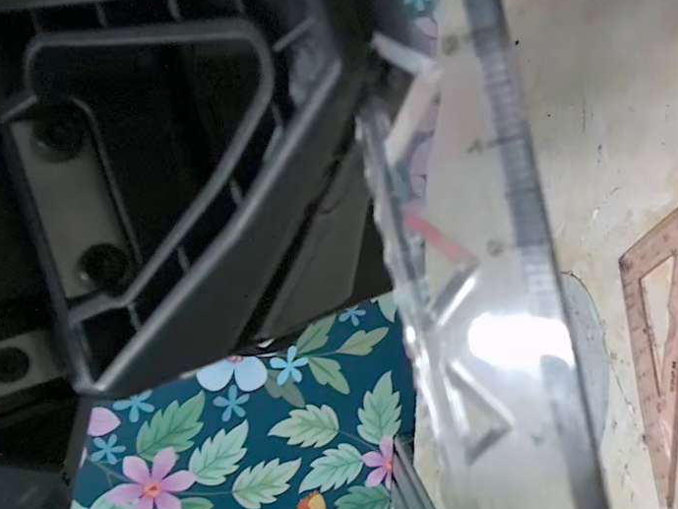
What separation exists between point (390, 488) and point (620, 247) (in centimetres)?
58.3

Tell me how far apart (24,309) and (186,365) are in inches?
1.07

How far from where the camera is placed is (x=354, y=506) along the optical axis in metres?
0.808

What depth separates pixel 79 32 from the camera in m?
0.112

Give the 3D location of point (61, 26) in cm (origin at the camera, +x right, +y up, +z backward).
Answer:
(-3.9, 3.3, -11.5)

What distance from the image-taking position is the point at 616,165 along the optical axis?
0.969 ft

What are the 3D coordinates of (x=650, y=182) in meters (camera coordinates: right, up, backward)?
(0.137, 0.029, -0.266)

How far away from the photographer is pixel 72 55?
0.117 meters

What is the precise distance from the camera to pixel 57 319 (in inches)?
4.97

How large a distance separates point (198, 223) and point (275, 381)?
27.77 inches

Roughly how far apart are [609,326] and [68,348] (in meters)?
0.246

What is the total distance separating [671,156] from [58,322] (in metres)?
0.225

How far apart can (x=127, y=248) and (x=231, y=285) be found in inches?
0.82

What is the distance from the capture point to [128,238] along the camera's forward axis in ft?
0.399

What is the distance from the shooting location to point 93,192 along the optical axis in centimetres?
12.2

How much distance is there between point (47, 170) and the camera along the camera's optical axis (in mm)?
121

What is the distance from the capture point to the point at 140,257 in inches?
4.75

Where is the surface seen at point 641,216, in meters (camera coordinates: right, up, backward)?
(0.136, 0.016, -0.274)
